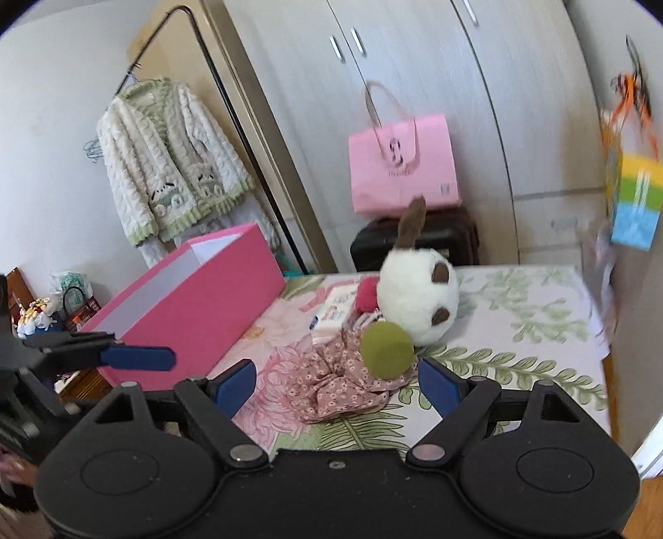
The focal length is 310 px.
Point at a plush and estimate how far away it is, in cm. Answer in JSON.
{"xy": [417, 287], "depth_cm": 23.9}
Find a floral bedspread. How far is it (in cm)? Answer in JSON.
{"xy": [528, 324], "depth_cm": 24.0}
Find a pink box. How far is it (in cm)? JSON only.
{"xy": [197, 302], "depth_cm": 33.9}
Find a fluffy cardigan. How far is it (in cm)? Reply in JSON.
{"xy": [176, 171], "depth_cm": 97.6}
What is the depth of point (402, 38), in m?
0.652
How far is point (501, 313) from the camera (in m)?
0.266
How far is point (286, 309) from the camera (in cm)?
41.8
